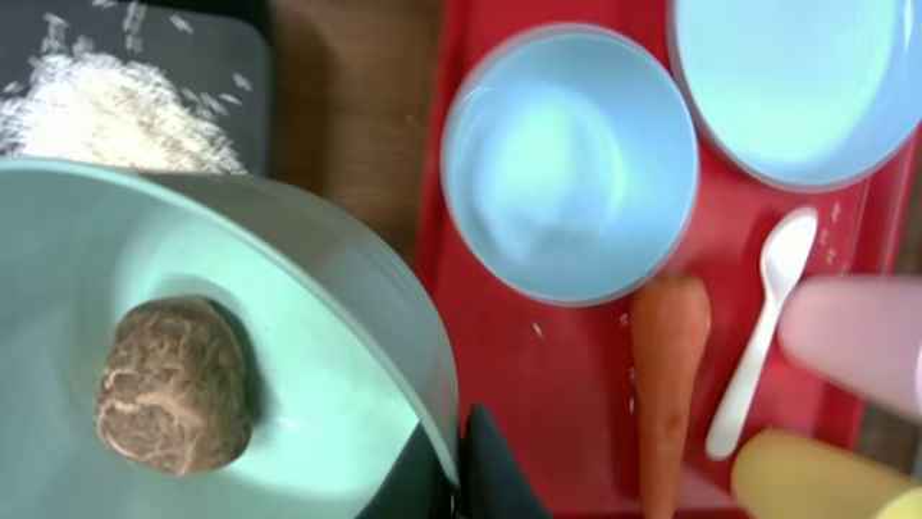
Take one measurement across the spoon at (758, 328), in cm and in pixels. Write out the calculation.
Physical size ≈ 15.9 cm
Edge pixels: (713, 457), (801, 208)
Size in pixels = √((801 - 713)² + (457 - 208)²) = 264 px
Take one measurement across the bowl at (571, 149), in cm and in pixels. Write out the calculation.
Physical size ≈ 12.0 cm
Edge pixels: (442, 164), (697, 164)
Size in pixels = 697 - 442 = 255 px
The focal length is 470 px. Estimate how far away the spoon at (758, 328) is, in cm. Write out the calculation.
Distance = focal length · physical size / size in pixels = 470 · 15.9 / 264 = 28.3 cm
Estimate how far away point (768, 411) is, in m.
0.298
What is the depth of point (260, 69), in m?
0.215
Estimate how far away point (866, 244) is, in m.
0.297
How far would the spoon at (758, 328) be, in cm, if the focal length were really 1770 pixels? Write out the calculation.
Distance = focal length · physical size / size in pixels = 1770 · 15.9 / 264 = 106.6 cm
